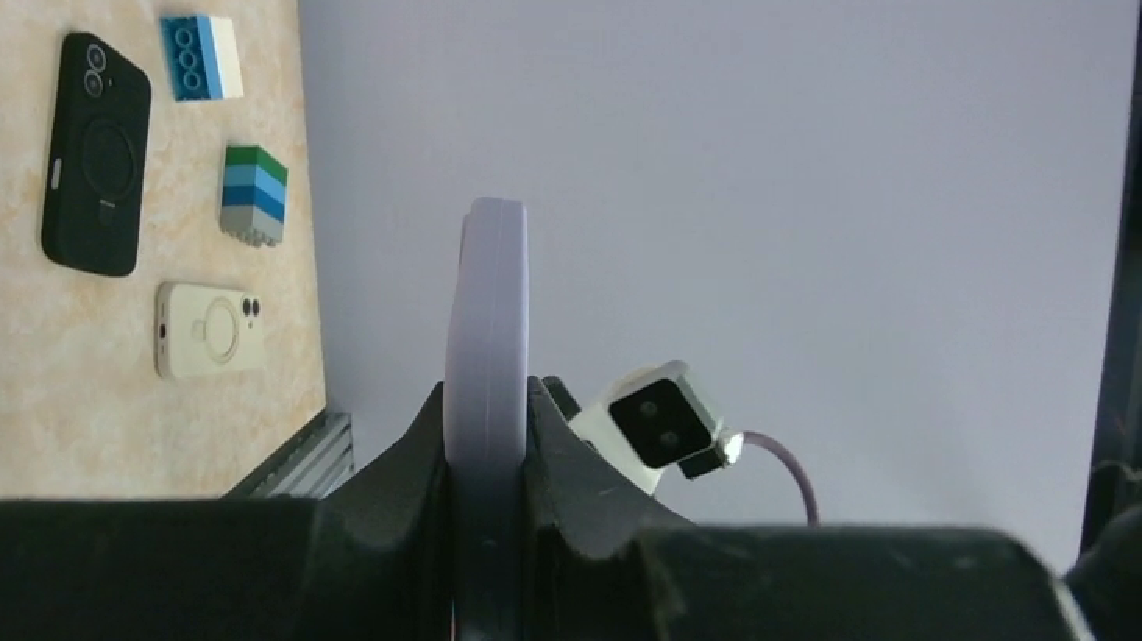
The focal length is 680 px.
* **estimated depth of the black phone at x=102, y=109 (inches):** 17
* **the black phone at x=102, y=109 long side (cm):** 15
